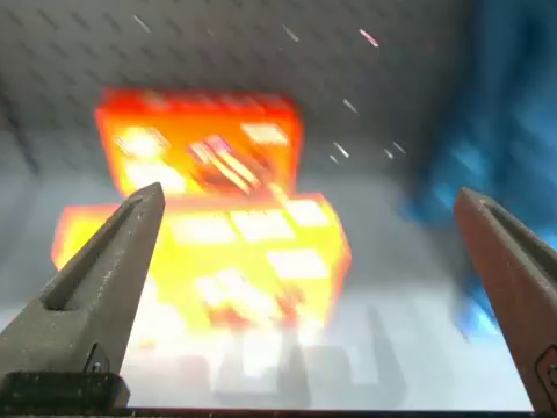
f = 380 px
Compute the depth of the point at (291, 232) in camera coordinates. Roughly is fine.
29 cm

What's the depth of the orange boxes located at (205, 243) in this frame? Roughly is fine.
27 cm

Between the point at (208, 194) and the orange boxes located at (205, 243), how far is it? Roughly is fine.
17 cm

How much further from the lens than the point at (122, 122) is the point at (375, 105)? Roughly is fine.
7 cm

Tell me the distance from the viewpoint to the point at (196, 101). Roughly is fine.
39 cm

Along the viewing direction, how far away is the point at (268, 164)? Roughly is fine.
42 cm

